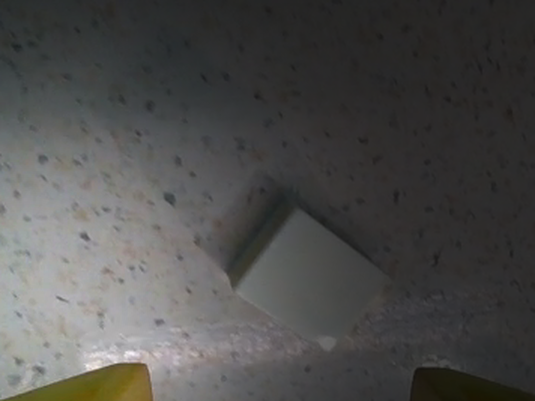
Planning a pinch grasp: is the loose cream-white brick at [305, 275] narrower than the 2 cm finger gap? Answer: no
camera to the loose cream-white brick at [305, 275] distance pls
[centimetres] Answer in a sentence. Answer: It's 17.5 cm away.
